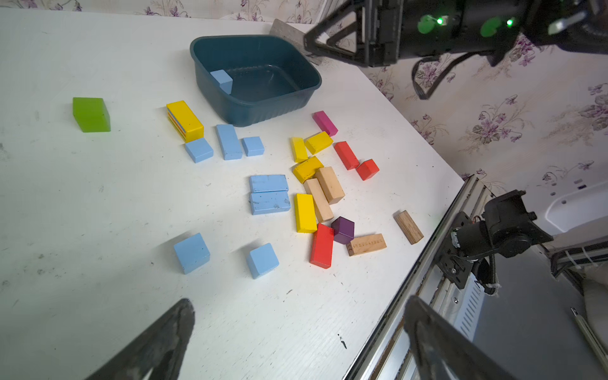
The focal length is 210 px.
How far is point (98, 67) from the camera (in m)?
0.344
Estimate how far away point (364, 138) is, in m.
0.539
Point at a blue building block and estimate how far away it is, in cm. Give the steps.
Pixel: (262, 262)
Edges: (249, 266), (275, 254)
Size in the image = √((275 - 249)² + (266 - 254)²) = 29 px
Actual size ≈ 3.6 cm
Distance = focal length × actual size / size in the image = 210 × 3.6 / 29 = 26.1 cm
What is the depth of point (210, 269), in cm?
27.0
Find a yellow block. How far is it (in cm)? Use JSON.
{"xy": [182, 117], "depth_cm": 32.6}
